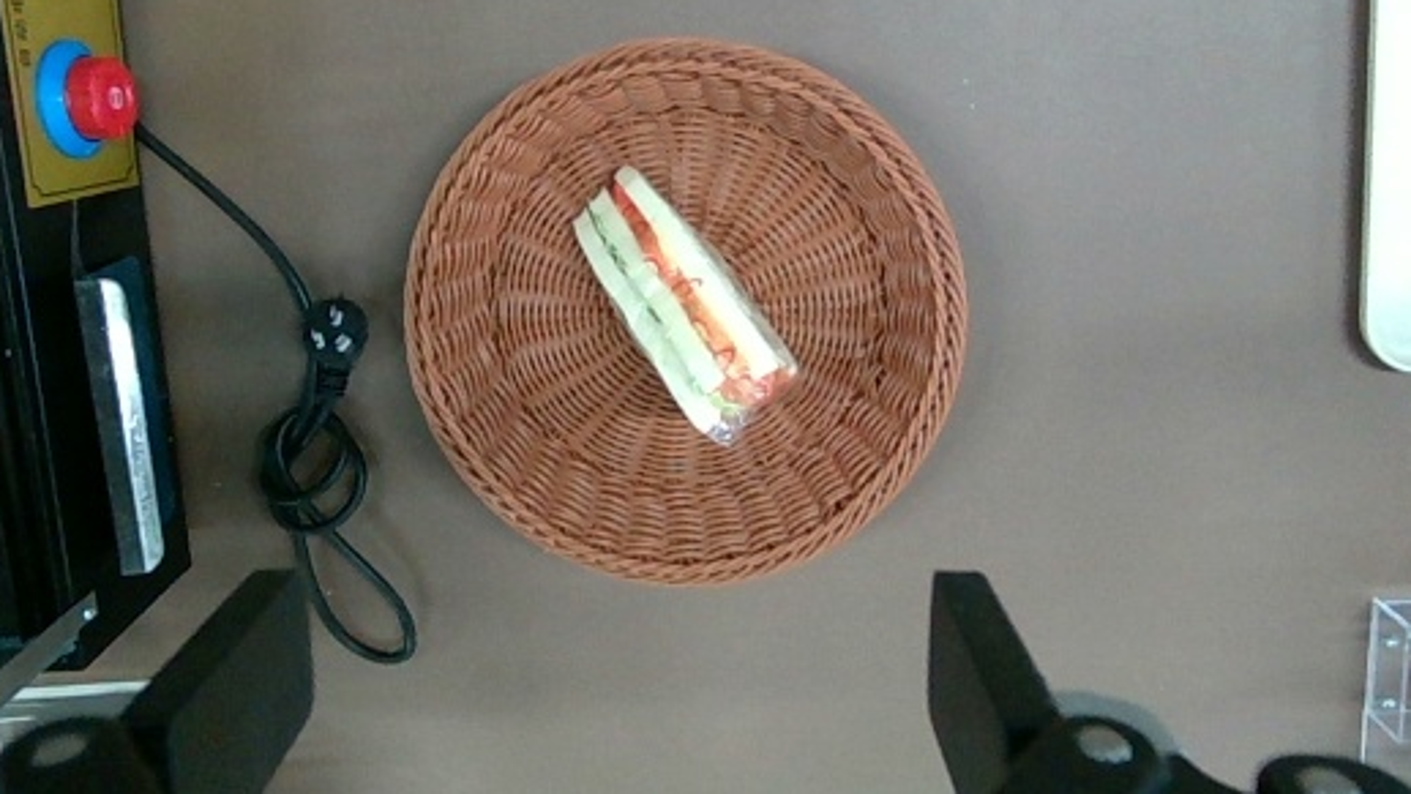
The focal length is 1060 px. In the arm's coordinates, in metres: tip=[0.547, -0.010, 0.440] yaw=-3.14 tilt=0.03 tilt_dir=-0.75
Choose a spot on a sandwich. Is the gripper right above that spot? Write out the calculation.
Sandwich: pixel (689, 304)
Going straight down, the gripper lands at: (696, 247)
Error right in the picture ≈ -0.003 m
Error up in the picture ≈ -0.025 m
Picture right, in the arm's axes = (cos(yaw), sin(yaw)) = (cos(-3.14), sin(-3.14)) = (-1.000, -0.002)
Picture up, in the arm's axes = (-sin(yaw), cos(yaw)) = (0.002, -1.000)
Move = error right * picture right + error up * picture up = -0.003 * (-1.000, -0.002) + (-0.025) * (0.002, -1.000) = (0.003, 0.025) m
Target = tip + move = (0.547, -0.010) + (0.003, 0.025) = (0.550, 0.015) m
Length of the move = sqrt(0.003^2 + 0.025^2) = 0.025 m
Lined up (within 0.02 m)? 0.025 >= 0.02, so no
